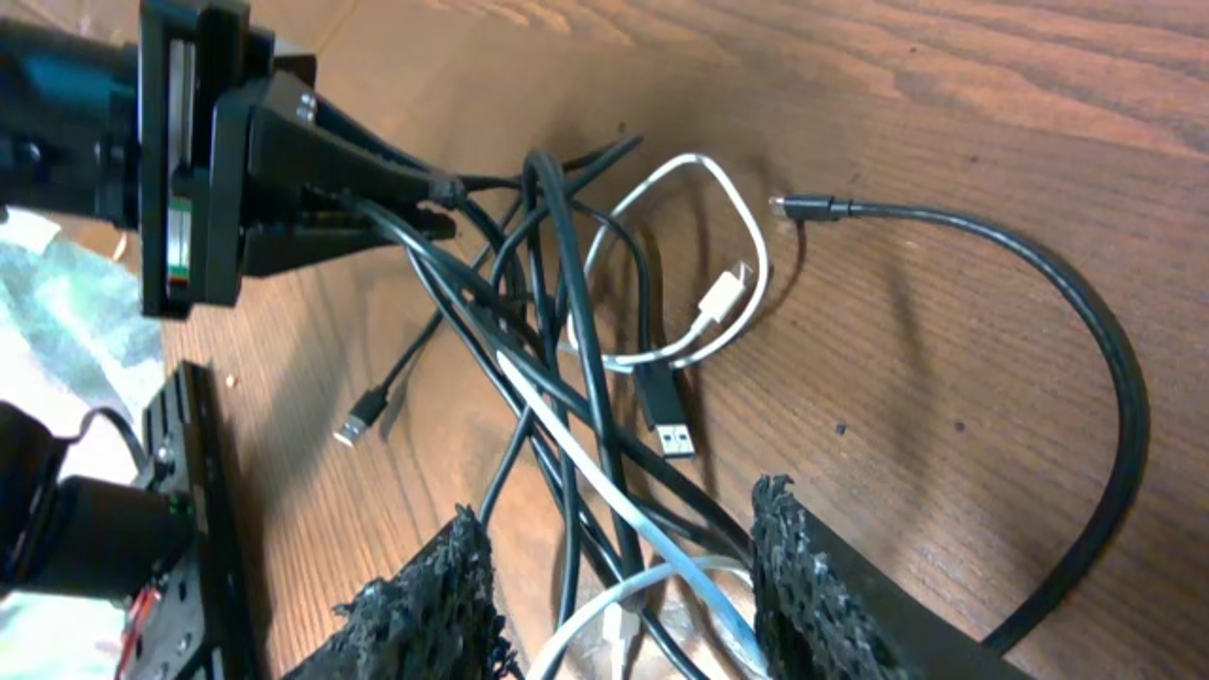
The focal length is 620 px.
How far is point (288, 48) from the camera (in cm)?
27.2
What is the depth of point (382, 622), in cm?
6.5
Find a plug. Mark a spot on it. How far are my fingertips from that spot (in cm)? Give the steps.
Where the fingertips would meet: at (597, 562), depth ~ 9.5 cm
Plug: at (371, 405), depth ~ 33.1 cm
Ahead = object depth - fingertip depth = 33.1 - 9.5 = 23.6 cm
Right of the fingertips ~ -12.3 cm
Down from the fingertips ~ 0.2 cm
Total distance = sqrt(ahead**2 + right**2 + down**2) = sqrt(23.6**2 + (-12.3)**2 + 0.2**2) = 26.6 cm
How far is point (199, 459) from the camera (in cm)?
41.7
